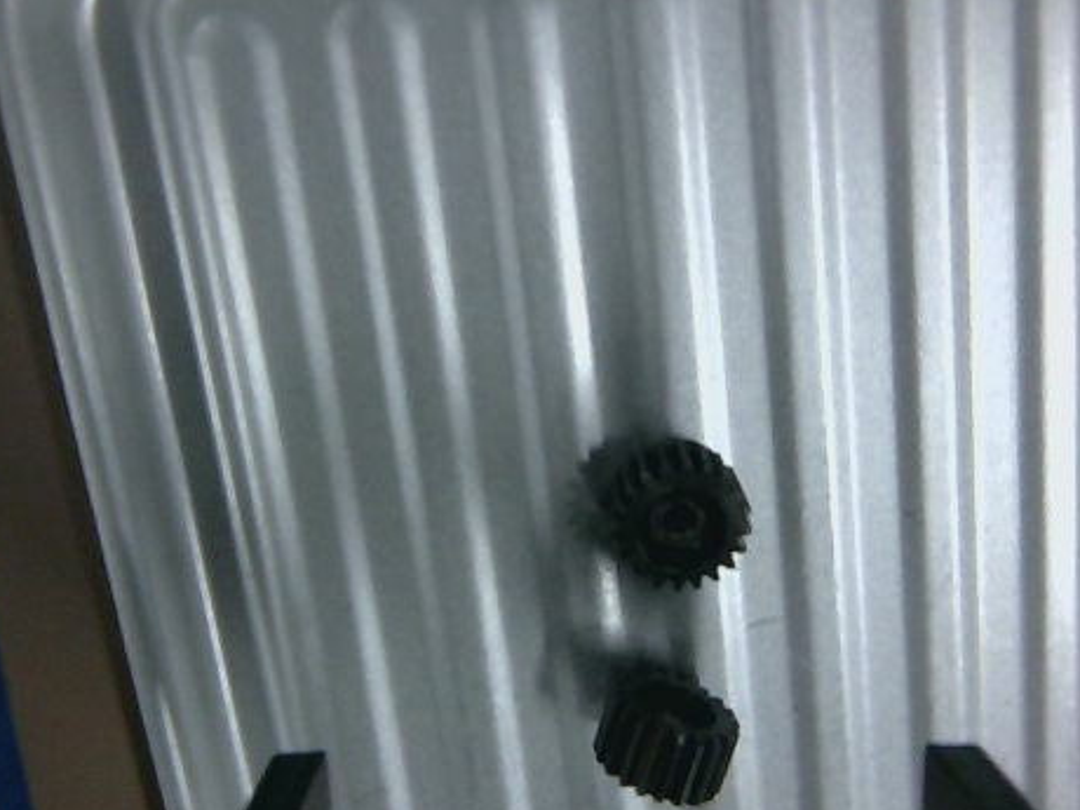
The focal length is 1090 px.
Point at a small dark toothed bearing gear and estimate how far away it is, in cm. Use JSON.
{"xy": [667, 736], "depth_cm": 17.3}
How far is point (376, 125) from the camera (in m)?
0.16
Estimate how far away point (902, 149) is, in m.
0.17
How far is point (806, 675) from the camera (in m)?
0.19
